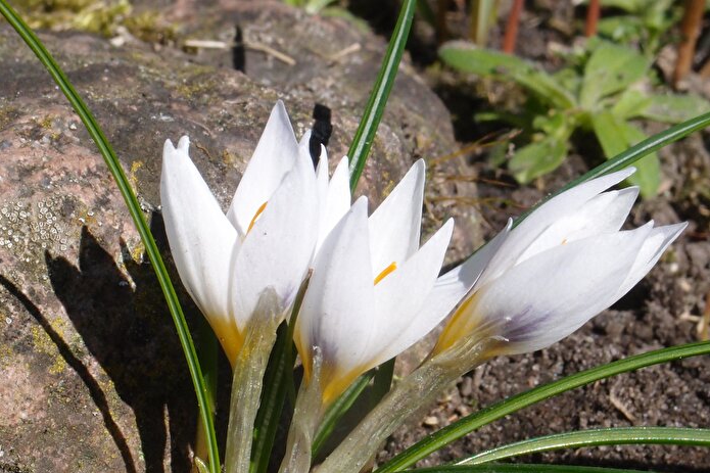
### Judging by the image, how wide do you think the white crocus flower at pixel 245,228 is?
~2.1 cm

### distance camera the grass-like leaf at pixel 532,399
~19.3 cm

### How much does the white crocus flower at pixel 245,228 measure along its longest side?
~3.4 cm

